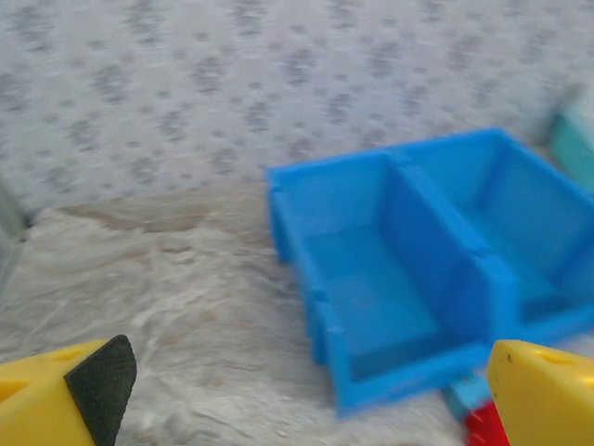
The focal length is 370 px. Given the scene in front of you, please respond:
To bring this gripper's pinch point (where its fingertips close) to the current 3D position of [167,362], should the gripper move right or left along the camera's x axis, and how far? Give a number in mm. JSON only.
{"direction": "left", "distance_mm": 134}

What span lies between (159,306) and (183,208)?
0.162 metres

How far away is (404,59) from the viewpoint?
49.3 centimetres

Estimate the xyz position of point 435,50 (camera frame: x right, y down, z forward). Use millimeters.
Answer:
(183, -235, 492)

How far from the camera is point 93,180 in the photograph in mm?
526

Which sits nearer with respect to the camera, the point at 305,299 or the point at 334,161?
the point at 305,299

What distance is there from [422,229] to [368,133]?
0.238m

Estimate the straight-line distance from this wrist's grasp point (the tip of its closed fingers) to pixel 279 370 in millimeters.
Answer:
283

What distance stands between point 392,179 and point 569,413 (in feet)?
1.204

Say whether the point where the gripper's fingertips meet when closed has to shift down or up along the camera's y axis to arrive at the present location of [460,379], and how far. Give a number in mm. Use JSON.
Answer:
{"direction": "down", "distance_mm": 101}

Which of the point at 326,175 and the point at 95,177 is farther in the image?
the point at 95,177

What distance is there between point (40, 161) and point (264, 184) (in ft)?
1.007

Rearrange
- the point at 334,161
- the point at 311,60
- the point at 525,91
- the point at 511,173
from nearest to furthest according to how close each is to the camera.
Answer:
the point at 334,161, the point at 511,173, the point at 311,60, the point at 525,91

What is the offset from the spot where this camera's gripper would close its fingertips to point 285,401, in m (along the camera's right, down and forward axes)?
(-0.016, 0.128, 0.239)

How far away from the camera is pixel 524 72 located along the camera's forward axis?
1.780 feet

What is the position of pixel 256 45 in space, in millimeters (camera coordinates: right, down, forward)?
(-55, -219, 445)

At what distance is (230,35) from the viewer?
1.417 ft

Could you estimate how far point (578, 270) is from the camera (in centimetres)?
38.0

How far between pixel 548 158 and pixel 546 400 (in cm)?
65.7

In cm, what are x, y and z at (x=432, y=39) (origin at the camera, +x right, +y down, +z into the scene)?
(17.5, -24.5, 48.2)

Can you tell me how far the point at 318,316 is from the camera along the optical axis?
28.8 centimetres

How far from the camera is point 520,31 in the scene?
49.7cm

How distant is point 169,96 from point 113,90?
0.066m

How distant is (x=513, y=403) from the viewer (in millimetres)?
82

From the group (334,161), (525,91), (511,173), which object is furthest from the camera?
(525,91)

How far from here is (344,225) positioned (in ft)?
1.565

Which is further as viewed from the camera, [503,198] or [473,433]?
[503,198]
